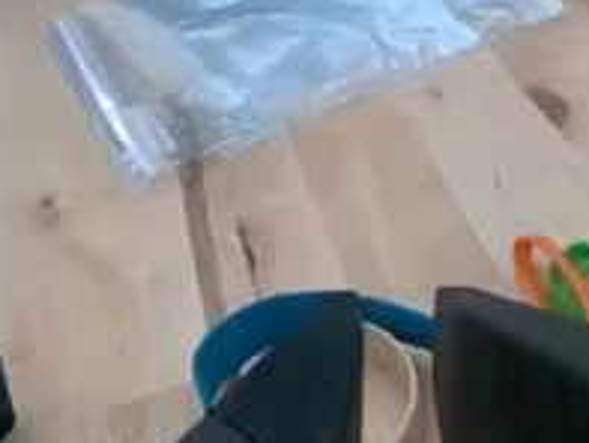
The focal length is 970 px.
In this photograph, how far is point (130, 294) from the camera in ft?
1.027

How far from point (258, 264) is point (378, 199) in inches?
1.83

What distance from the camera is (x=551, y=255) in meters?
0.276

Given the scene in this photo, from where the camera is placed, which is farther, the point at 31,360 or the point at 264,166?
the point at 264,166

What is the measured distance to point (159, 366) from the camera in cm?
28.5

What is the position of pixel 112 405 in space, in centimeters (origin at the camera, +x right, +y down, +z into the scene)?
(-5.1, 5.2, 27.8)

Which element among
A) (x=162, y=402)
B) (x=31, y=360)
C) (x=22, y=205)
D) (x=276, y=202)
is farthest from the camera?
(x=22, y=205)

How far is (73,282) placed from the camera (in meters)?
0.325

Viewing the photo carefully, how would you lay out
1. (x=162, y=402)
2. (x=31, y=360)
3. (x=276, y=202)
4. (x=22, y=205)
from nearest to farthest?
(x=162, y=402) < (x=31, y=360) < (x=276, y=202) < (x=22, y=205)

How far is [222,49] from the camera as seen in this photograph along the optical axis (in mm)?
422

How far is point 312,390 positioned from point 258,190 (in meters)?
0.266

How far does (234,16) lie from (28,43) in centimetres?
11.0

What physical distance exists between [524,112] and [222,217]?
0.114 metres

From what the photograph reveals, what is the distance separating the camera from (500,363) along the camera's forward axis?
85 mm

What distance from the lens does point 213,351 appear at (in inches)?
10.61

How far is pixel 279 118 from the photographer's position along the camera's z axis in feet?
1.218

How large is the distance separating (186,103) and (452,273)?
0.508 feet

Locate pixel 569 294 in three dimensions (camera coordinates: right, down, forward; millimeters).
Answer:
(75, 20, 265)

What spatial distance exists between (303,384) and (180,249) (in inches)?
9.80

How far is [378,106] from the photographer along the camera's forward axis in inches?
14.43

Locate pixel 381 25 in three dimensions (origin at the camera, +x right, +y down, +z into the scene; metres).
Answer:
(0.037, -0.084, 0.409)

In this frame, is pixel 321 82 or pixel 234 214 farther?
pixel 321 82

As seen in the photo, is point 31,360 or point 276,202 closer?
point 31,360
